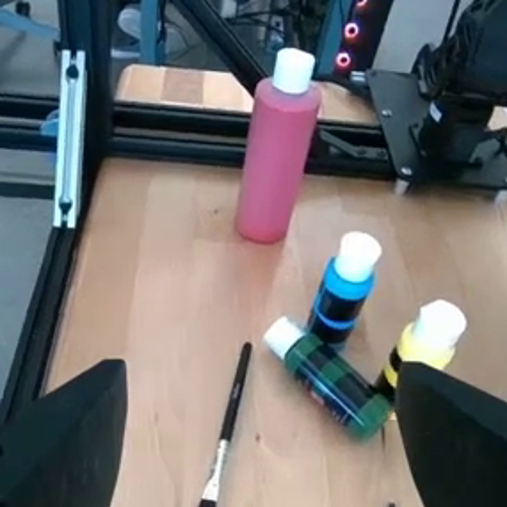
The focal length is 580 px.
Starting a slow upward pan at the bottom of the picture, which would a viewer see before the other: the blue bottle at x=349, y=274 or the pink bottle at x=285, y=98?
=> The blue bottle
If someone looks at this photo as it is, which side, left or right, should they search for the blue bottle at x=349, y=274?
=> Right
